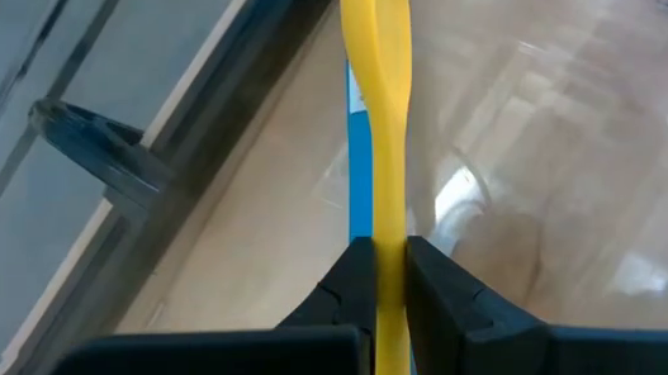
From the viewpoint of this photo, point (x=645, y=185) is 11.7 cm away.
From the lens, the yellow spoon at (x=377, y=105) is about 10.3 cm away.
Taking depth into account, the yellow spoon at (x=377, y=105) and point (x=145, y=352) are 8.1 cm apart.
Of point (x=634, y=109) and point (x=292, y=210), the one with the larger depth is point (x=292, y=210).
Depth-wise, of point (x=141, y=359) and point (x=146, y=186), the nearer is point (x=141, y=359).
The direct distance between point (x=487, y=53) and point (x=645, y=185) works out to 6.5 cm.
